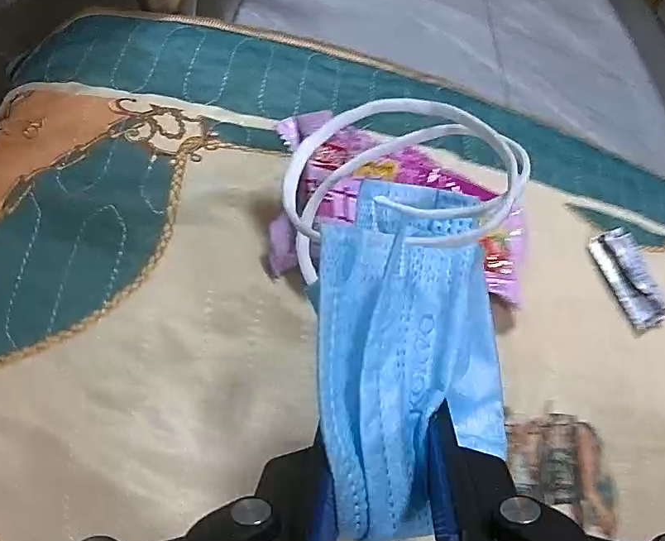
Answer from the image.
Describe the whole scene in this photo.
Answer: A black gripper is holding a folded blue face mask with white ear loops above a cream, teal and orange patterned fabric. A shiny pink packet lies partly hidden behind the mask, and a small silver and dark packet is off to the right. Part of a plain greyish surface shows at the top.
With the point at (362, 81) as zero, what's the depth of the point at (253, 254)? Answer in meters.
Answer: -0.065 metres
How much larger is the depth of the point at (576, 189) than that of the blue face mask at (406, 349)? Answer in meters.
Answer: 0.164 metres
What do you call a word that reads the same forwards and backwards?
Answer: It is called a palindrome.
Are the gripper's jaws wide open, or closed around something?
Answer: Closed around something.
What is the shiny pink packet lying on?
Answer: A patterned cream and teal fabric.
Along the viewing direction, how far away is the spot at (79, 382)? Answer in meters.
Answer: 0.157 metres
